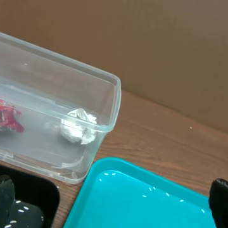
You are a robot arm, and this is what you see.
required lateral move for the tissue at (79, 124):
left
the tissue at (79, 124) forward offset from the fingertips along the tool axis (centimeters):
14
